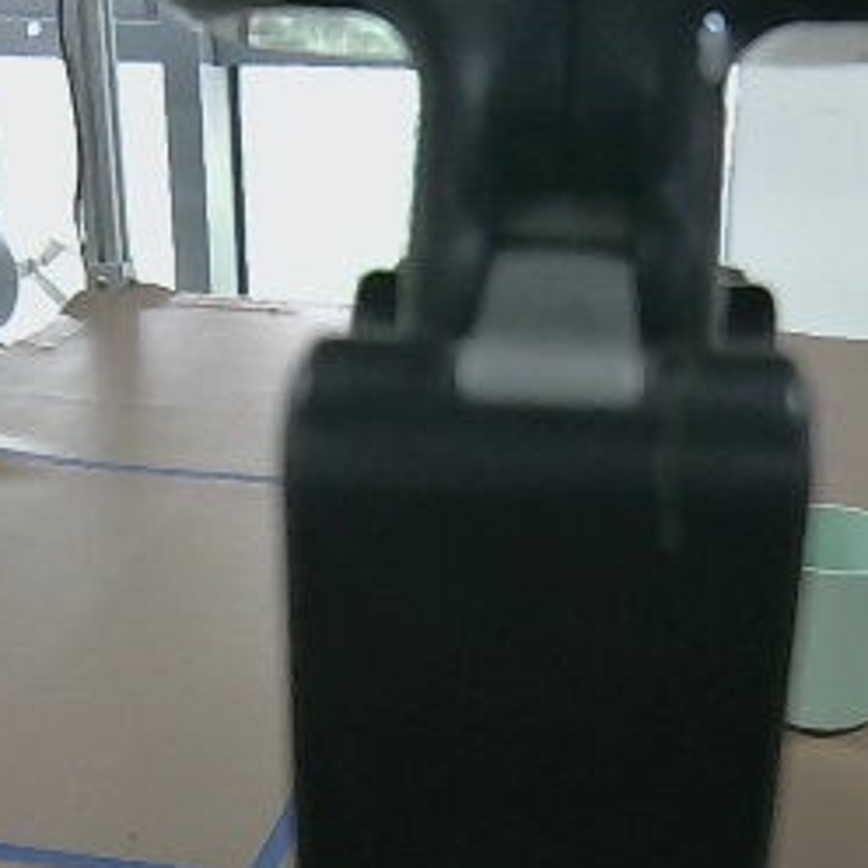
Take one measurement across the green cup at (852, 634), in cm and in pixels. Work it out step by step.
True span ~ 10.0 cm
Endpoints: (841, 728), (867, 512)
Apparent span = sqrt((867 - 841)**2 + (728 - 512)**2) = 218 px
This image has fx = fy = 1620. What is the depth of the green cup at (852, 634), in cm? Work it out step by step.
Distance = focal length * true span / apparent span = 1620 * 10.0 / 218 = 74.3 cm
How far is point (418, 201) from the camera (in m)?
0.130
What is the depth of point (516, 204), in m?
0.124
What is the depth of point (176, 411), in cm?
110.8
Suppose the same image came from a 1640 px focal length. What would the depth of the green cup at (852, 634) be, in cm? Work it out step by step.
Distance = focal length * true span / apparent span = 1640 * 10.0 / 218 = 75.2 cm
